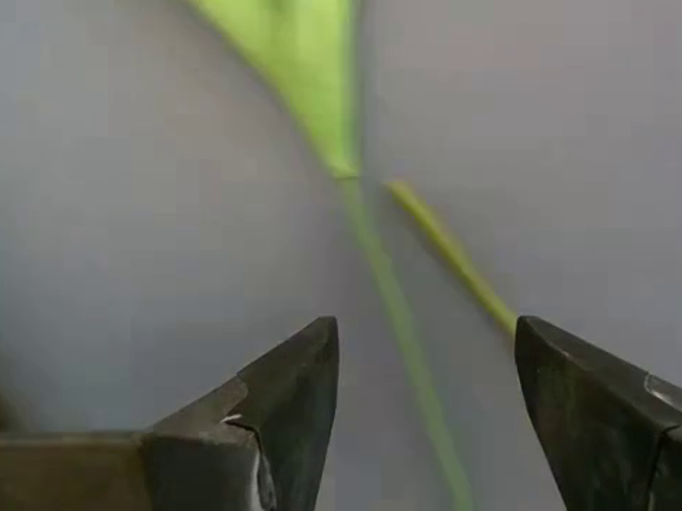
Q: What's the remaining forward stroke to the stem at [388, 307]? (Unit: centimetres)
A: Close to 4.5 cm.
